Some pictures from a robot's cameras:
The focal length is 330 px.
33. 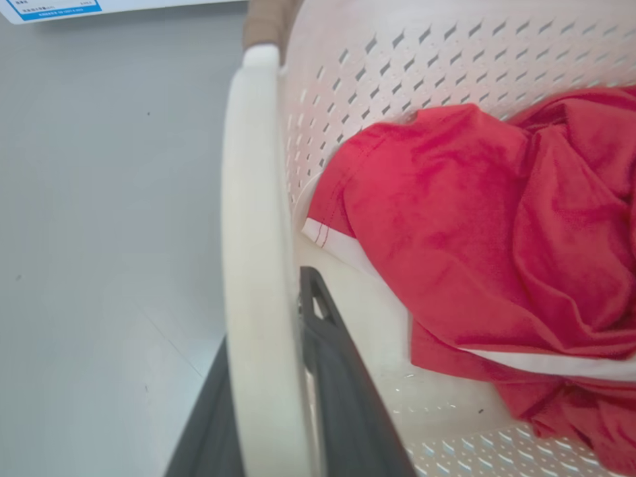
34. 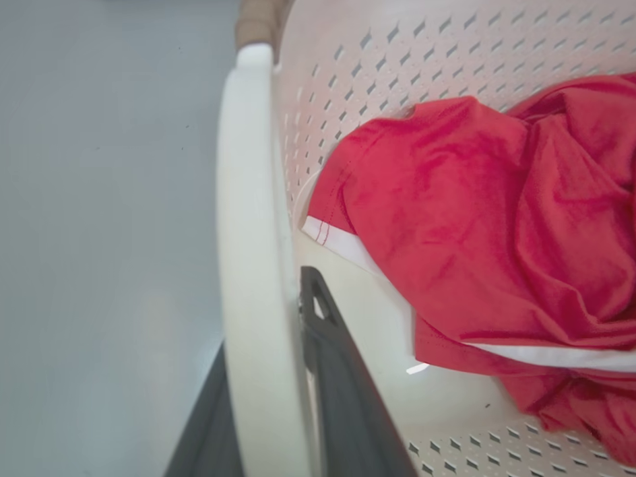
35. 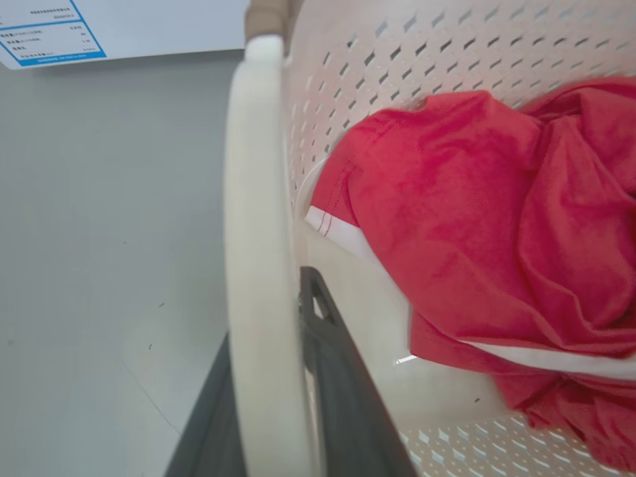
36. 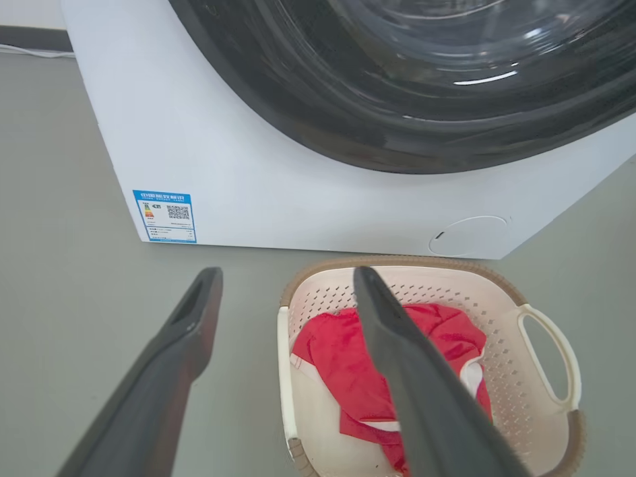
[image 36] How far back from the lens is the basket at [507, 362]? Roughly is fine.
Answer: 411 mm
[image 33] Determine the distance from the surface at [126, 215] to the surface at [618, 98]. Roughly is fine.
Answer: 305 mm
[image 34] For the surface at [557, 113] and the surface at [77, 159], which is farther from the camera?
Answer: the surface at [77, 159]
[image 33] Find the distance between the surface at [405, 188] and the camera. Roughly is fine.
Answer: 209 mm
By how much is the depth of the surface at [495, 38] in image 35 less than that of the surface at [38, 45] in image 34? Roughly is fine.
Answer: 223 mm
